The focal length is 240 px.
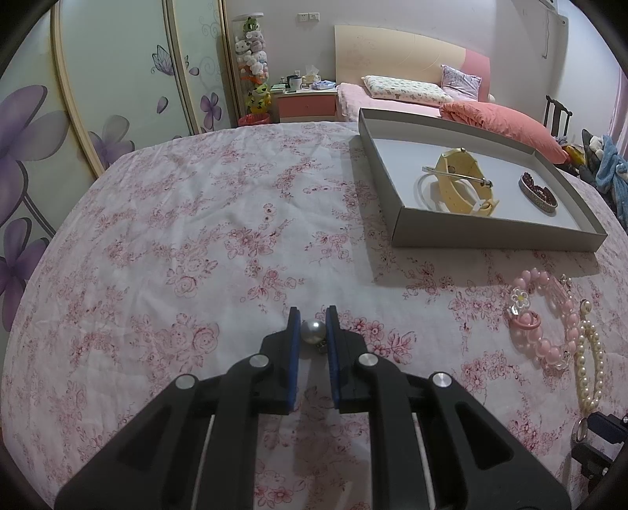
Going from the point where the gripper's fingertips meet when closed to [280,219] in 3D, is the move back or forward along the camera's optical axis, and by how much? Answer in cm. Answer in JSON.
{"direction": "forward", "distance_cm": 5.0}

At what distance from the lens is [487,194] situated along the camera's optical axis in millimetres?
169

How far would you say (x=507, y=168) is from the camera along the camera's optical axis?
0.244 m

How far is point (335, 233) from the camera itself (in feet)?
0.555

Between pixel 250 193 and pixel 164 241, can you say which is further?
pixel 250 193

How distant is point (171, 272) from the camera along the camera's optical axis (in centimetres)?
15.1

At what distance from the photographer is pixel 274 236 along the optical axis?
0.169 meters

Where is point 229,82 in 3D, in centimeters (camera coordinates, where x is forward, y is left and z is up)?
(153.4, 69.6, 144.2)

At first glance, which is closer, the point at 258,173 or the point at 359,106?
the point at 258,173

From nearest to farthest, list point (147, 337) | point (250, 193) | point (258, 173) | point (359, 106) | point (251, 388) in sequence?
1. point (251, 388)
2. point (147, 337)
3. point (250, 193)
4. point (258, 173)
5. point (359, 106)

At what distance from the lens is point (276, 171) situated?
0.225 meters

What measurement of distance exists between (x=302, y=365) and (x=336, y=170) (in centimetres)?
17.7

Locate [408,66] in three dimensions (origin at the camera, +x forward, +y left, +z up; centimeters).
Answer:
(142.0, -78.4, 156.5)

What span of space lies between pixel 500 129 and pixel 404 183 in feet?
3.638

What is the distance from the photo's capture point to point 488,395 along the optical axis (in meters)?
0.091

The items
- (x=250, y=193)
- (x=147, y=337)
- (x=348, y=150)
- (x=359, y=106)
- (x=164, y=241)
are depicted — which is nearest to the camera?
(x=147, y=337)

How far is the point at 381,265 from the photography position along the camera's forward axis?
15.0 cm

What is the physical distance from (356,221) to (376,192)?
0.142 ft

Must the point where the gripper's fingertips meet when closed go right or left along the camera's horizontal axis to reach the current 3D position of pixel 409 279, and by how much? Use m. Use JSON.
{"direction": "right", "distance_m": 0.060}

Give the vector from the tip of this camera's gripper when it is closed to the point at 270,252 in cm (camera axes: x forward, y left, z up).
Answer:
(2.9, 2.9, 3.7)

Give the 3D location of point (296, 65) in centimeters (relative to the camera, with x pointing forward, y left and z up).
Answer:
(153.3, 14.4, 157.3)

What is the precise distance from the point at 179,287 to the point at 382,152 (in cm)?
23.9

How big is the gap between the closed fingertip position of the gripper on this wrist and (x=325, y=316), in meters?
0.007

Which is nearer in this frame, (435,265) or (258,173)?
(435,265)

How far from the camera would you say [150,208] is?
0.202 metres

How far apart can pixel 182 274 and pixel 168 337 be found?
0.047m
